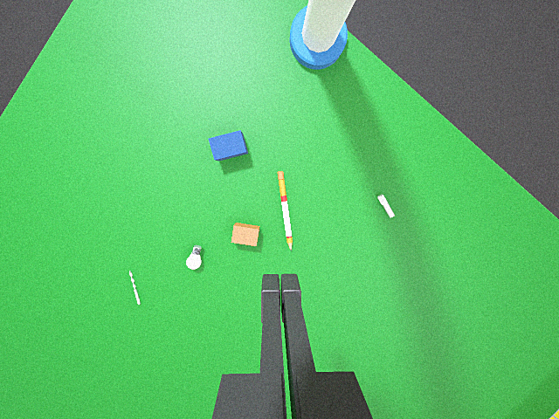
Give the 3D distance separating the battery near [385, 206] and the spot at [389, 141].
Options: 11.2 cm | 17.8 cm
11.2 cm
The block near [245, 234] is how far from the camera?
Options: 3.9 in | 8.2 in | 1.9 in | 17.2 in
17.2 in
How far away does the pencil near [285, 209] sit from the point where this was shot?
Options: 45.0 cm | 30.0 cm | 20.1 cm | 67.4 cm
45.0 cm
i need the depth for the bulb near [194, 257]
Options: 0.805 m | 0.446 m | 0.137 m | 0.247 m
0.446 m
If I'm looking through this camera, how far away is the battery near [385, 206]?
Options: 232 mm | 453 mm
453 mm
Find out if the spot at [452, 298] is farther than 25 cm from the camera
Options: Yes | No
Yes
